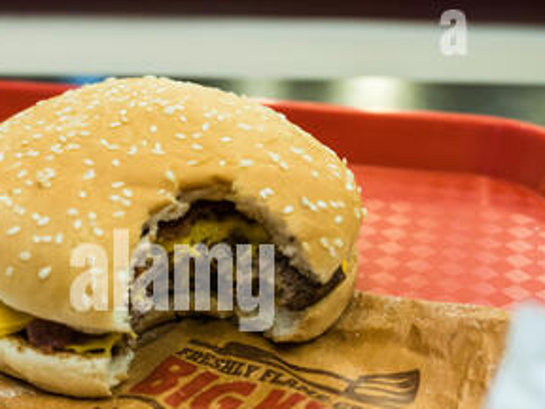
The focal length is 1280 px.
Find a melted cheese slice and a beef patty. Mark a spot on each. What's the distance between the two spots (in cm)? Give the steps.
Melted cheese slice: at (17, 320), depth ≈ 33.1 cm
Beef patty: at (284, 271), depth ≈ 34.4 cm
Offset in the image plane ≈ 7.1 cm
Depth offset = 34.4 - 33.1 = 1.3 cm
Straight-line distance = √(offset in the image plane² + depth offset²) = √(7.1² + 1.3²) = 7.2 cm
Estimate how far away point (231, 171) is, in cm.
33.4
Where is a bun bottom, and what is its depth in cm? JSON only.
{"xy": [25, 355], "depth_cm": 32.6}
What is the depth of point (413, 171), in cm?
43.7
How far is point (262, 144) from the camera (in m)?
0.34
